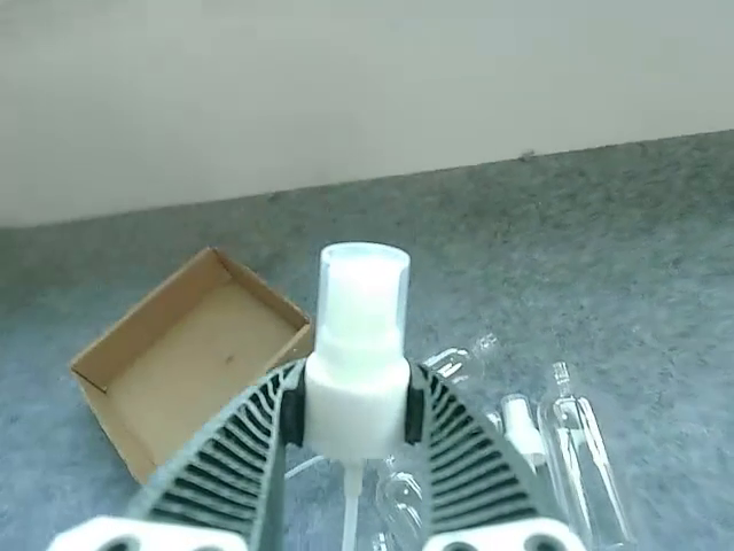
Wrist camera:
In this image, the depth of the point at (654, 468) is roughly 305 millimetres.
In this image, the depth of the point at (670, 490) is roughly 295 millimetres.
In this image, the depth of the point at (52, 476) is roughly 416 millimetres.
